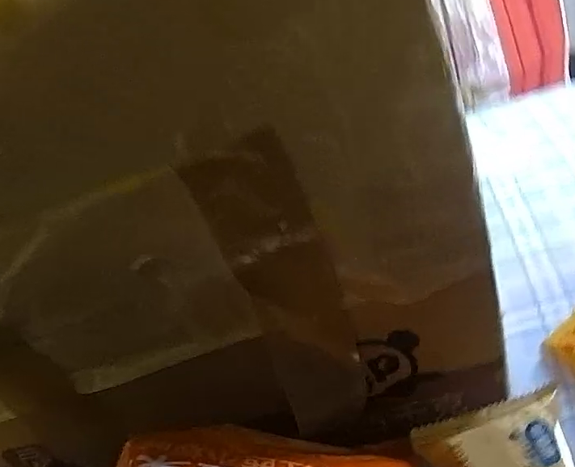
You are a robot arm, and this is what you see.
> What's the range from the camera to the spot at (475, 289), in mm?
189 mm
> Estimate the distance between the camera and the spot at (387, 82). Report lengths in mm.
148 mm
> How far do you reckon the spot at (77, 335) is from the spot at (353, 23), in mm?
134 mm
> distance the spot at (2, 135) and the spot at (387, 82)
Report lengths in mm.
101 mm
> Camera distance of the spot at (77, 335), in mm?
195 mm
